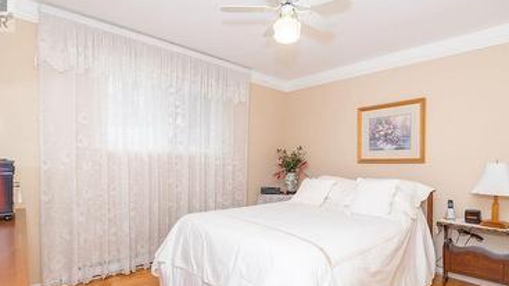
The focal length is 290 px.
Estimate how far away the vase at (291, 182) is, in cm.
420.7
